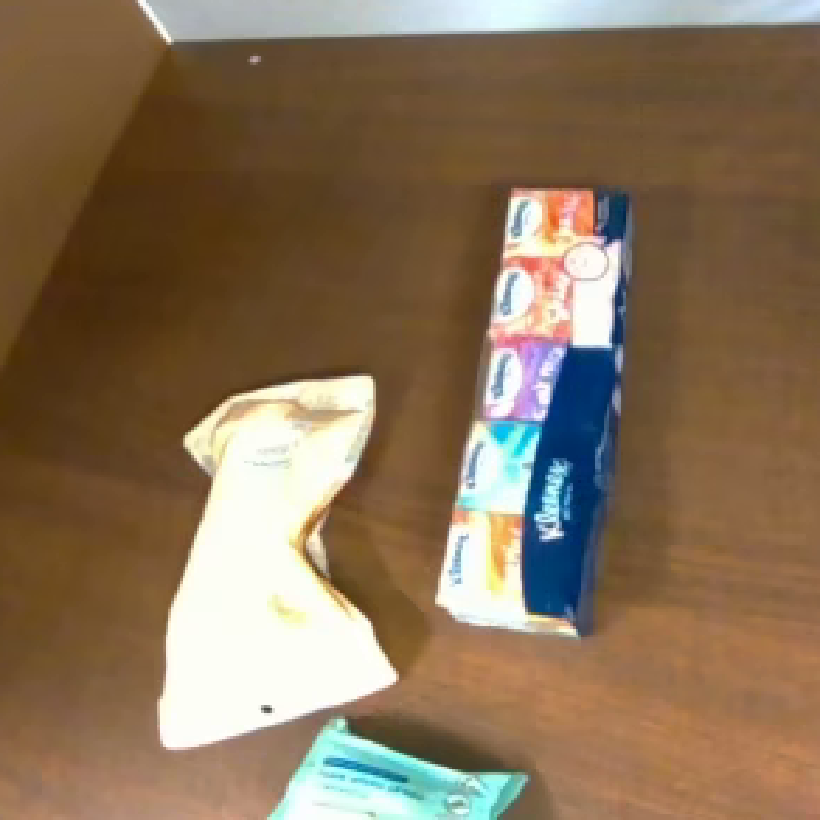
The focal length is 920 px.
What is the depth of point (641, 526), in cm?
51.5
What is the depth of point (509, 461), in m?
0.499
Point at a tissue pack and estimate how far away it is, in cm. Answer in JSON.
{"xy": [534, 473], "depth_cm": 49.2}
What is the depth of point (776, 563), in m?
0.484
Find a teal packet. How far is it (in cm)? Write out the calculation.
Pixel: (366, 793)
Endpoints: (296, 777), (523, 777)
Size in the image = 523 - 296 = 227 px
Physical size ≈ 11.9 cm
Distance from the camera = focal length * physical size / size in the image = 920 * 11.9 / 227 = 48.2 cm
